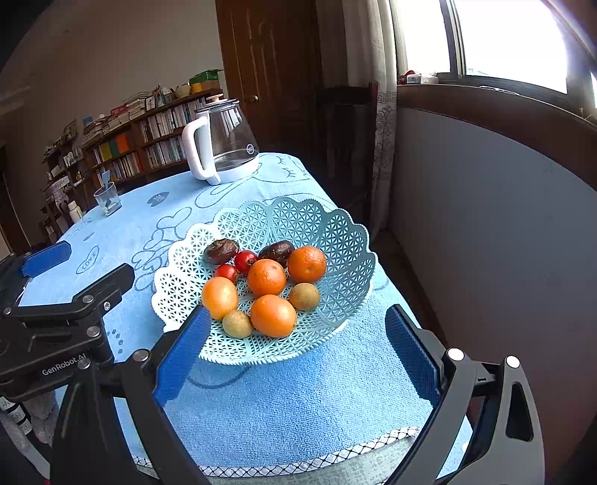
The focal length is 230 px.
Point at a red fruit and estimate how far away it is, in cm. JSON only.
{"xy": [245, 258], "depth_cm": 25.0}
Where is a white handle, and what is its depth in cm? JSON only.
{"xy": [204, 171], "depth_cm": 44.4}
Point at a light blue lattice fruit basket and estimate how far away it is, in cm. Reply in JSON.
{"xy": [256, 224], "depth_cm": 29.4}
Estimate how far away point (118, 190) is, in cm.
187.0
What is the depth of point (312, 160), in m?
1.88
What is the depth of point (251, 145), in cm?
48.7
